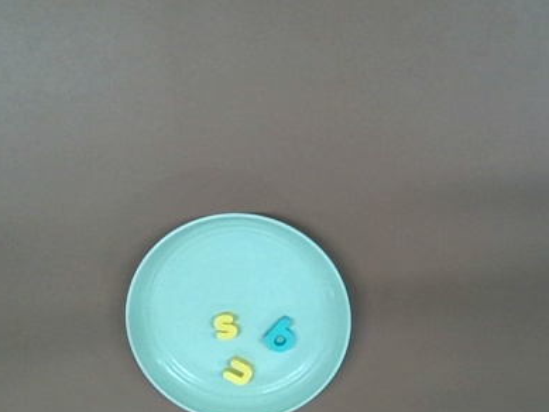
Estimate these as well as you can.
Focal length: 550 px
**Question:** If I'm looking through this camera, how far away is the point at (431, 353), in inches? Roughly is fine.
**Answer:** Depth: 20in.

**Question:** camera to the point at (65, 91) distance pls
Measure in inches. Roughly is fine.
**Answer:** 18in.

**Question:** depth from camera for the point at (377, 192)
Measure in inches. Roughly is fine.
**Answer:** It's about 19in away.

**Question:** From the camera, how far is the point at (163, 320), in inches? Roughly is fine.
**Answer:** Depth: 19in.

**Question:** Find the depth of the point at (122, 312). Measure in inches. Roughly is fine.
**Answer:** Roughly 20in from the viewpoint.

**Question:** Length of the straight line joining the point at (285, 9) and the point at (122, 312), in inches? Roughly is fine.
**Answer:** roughly 12in

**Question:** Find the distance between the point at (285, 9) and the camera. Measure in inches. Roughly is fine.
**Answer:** The depth is 18in.

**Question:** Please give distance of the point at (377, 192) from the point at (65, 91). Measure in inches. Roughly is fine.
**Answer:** Approximately 11in.

